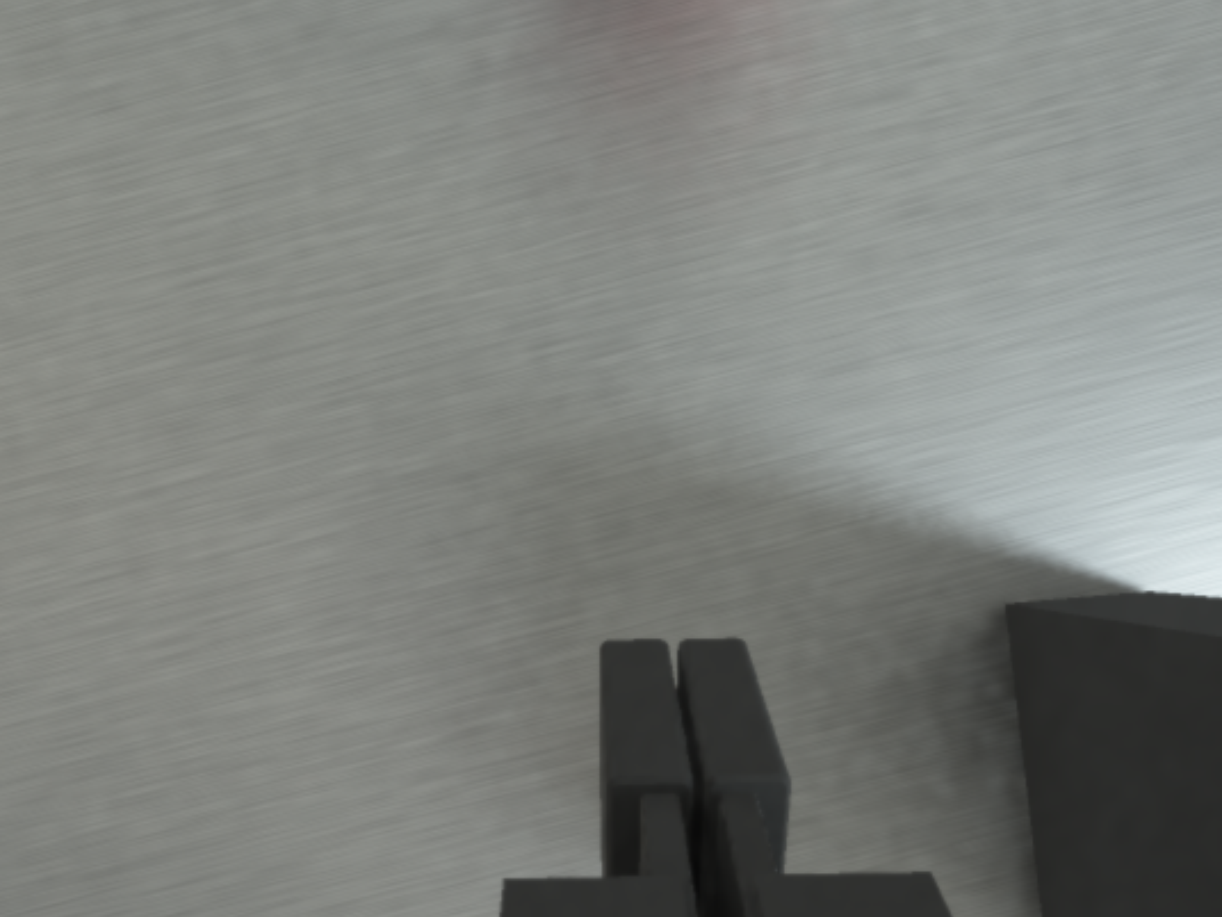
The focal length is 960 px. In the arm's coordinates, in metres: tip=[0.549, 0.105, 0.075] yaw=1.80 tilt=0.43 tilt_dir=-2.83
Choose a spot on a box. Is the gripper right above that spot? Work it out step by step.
Box: pixel (1175, 804)
Spot straight below the gripper: (646, 648)
Offset right in the image ≈ 0.078 m
Offset up in the image ≈ -0.018 m
Image right, in the arm's axes = (cos(yaw), sin(yaw)) = (cos(1.80), sin(1.80)) = (-0.227, 0.974)
Image up, in the arm's axes = (-sin(yaw), cos(yaw)) = (-0.974, -0.227)
Move = offset right × image right + offset up × image up = 0.078 × (-0.227, 0.974) + (-0.018) × (-0.974, -0.227) = (0.000, 0.080) m
Goal = tip + move = (0.549, 0.105) + (0.000, 0.080) = (0.549, 0.185) m
Length of the move = √(0.000² + 0.080²) = 0.080 m
Lined up (within 0.02 m)? 0.080 ≥ 0.02, so no
